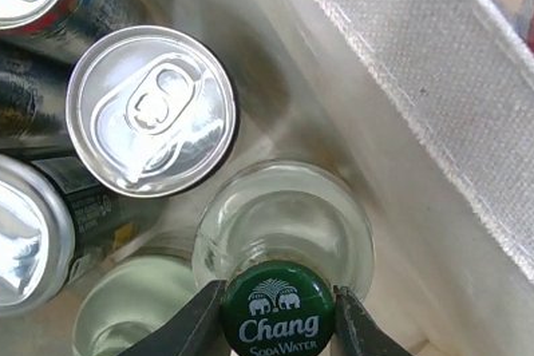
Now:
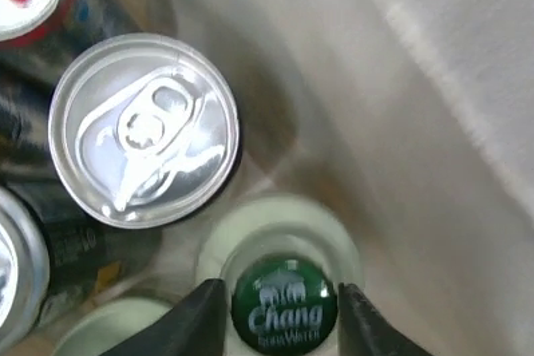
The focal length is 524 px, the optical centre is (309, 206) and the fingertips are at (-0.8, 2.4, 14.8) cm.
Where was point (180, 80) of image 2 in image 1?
[180, 64]
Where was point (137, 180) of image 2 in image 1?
[147, 155]
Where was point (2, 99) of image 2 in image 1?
[16, 78]
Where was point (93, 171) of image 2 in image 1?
[107, 149]
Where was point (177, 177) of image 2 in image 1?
[182, 150]
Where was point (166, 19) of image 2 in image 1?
out of view
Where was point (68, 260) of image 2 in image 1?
[90, 225]
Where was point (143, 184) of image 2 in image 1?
[152, 158]
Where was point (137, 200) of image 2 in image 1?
[147, 172]
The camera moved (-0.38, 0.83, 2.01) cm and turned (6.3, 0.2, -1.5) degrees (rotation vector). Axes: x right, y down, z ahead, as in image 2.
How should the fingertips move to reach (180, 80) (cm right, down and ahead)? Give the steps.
Same point in image 1: (180, 64)
Lens distortion: small
Without the rotation = (180, 64) rotated by (-6.3, -0.2, 1.5) degrees = (184, 121)
Shift in y = 121 - 80 = 41 px
Pixels from centre = 121 - 206 = -85 px
Depth = (focal length * move down - pixels from centre * move ahead) / shift = (524 * 0.83 - (-85) * 2.01) / 41 = (434.92 - (-170.85)) / 41 = 605.77 / 41 = 14.8 cm
Right of the camera = (x - centre x) * depth / focal length = (180 - 309) * 14.8 / 524 = -3.6 cm
Down from the camera = (y - centre y) * depth / focal length = (80 - 206) * 14.8 / 524 = -3.6 cm
Offset = (right, down, depth) - fingertips = (-3.6, -3.6, 14.8) - (-0.8, 2.4, 14.8) = (-2.8, -6.0, 0.0) cm
Between the fingers? no
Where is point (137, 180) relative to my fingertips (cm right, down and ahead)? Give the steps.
Same point in image 1: (147, 155)
Lens distortion: small
Without the rotation = (147, 155) rotated by (-6.3, -0.2, 1.5) degrees = (146, 209)
Shift in y = 209 - 180 = 29 px
Pixels from centre = 209 - 206 = 3 px
Depth = (focal length * move down - pixels from centre * move ahead) / shift = (524 * 0.83 - 3 * 2.01) / 29 = (434.92 - 6.03) / 29 = 428.89 / 29 = 14.8 cm
Right of the camera = (x - centre x) * depth / focal length = (137 - 309) * 14.8 / 524 = -4.9 cm
Down from the camera = (y - centre y) * depth / focal length = (180 - 206) * 14.8 / 524 = -0.7 cm
Offset = (right, down, depth) - fingertips = (-4.9, -0.7, 14.8) - (-0.8, 2.4, 14.8) = (-4.1, -3.1, 0.0) cm
Between the fingers? no
